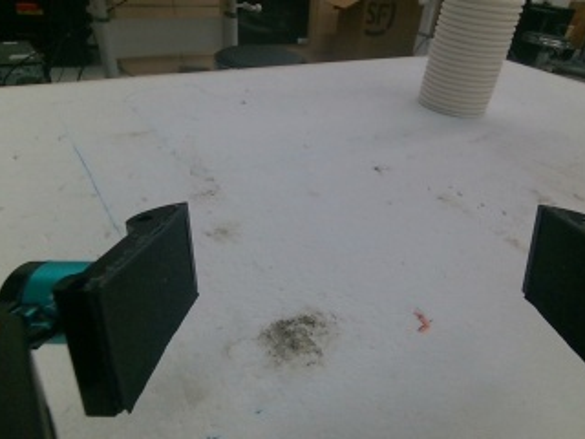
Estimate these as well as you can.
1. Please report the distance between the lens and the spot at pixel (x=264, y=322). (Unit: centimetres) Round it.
16
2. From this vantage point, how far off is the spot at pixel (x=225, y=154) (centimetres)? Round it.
28
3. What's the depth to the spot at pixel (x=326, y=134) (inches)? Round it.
13
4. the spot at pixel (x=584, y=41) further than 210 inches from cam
no
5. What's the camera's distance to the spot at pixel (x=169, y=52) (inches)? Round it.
74
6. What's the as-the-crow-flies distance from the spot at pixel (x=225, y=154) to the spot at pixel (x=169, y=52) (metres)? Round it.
1.84
